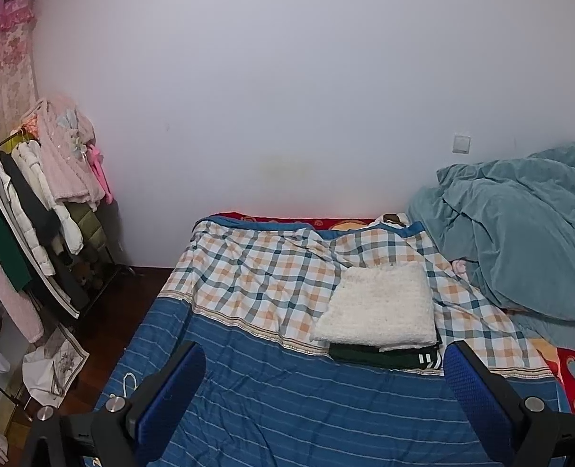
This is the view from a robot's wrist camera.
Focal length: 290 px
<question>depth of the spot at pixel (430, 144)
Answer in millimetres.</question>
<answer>It's about 1044 mm away.</answer>
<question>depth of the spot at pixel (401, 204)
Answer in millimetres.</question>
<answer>It's about 1220 mm away.</answer>
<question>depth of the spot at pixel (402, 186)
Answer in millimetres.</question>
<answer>It's about 1176 mm away.</answer>
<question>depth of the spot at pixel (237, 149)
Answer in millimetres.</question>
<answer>It's about 1250 mm away.</answer>
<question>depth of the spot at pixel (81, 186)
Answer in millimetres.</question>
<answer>It's about 1231 mm away.</answer>
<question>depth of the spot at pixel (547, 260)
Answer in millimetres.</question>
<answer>It's about 620 mm away.</answer>
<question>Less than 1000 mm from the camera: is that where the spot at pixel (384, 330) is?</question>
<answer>yes</answer>
